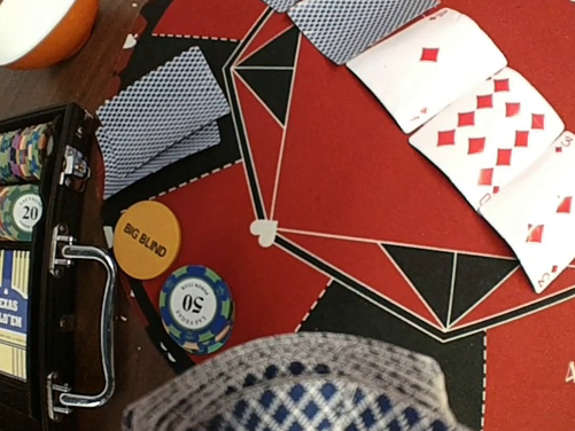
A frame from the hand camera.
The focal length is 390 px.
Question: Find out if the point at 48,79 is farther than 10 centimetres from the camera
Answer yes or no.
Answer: Yes.

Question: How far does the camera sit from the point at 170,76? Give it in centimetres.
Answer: 23.8 centimetres.

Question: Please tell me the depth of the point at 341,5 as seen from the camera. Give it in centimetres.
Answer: 23.0 centimetres.

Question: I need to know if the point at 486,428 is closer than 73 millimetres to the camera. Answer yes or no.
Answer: No.

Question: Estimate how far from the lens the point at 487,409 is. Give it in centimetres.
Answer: 17.0 centimetres.

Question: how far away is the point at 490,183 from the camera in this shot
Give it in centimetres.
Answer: 19.0 centimetres.

